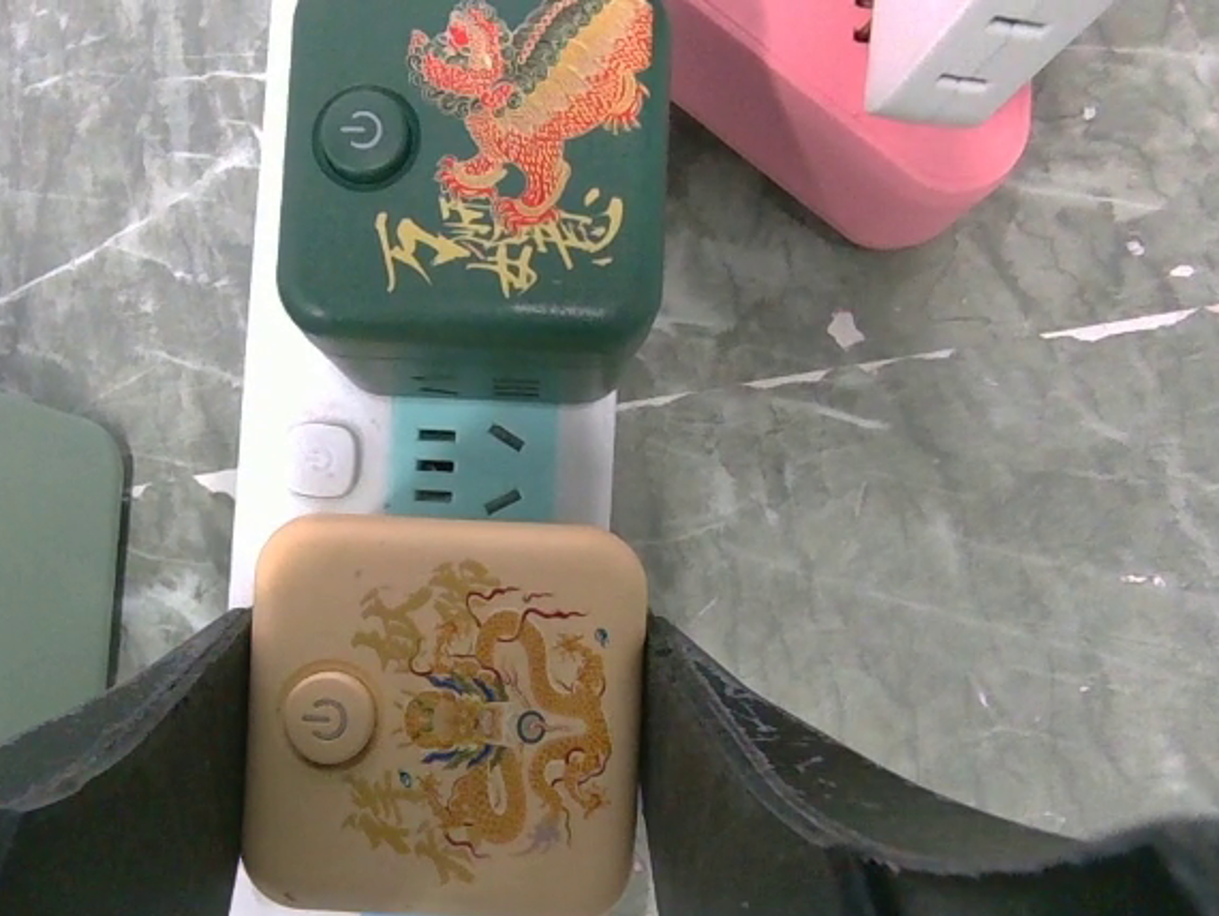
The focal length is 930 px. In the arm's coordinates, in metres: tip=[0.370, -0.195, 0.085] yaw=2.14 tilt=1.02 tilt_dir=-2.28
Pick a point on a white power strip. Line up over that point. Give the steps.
White power strip: at (963, 52)
Spot straight below the gripper: (453, 627)
Offset right in the image ≈ 0.076 m
Offset up in the image ≈ 0.080 m
Image right, in the arm's axes = (cos(yaw), sin(yaw)) = (cos(2.14), sin(2.14)) = (-0.539, 0.842)
Image up, in the arm's axes = (-sin(yaw), cos(yaw)) = (-0.842, -0.539)
Move = offset right · image right + offset up · image up = 0.076 · (-0.539, 0.842) + 0.080 · (-0.842, -0.539) = (-0.108, 0.021) m
Target = tip + move = (0.370, -0.195) + (-0.108, 0.021) = (0.262, -0.174) m
Length of the move = √((-0.108)² + 0.021²) = 0.110 m
Lined up already (within 0.02 m)? 0.110 ≥ 0.02, so no
